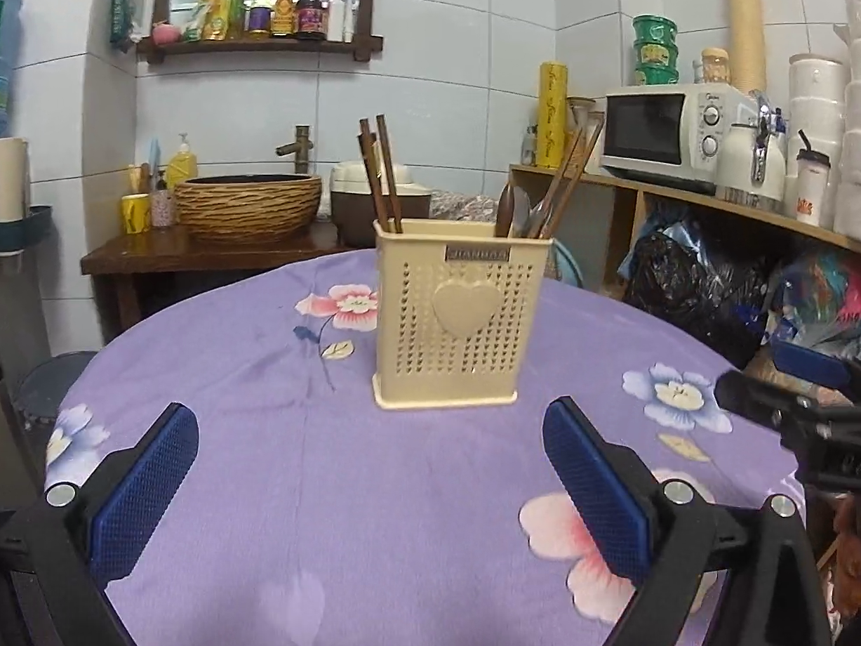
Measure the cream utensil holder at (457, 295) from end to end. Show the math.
Physical size: about 16.7 cm
Edges: (460, 406), (462, 223)
Size in the image = sqrt((462 - 460)^2 + (406 - 223)^2) = 183 px
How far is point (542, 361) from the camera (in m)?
0.454
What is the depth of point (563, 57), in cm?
134.4
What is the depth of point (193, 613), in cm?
16.1
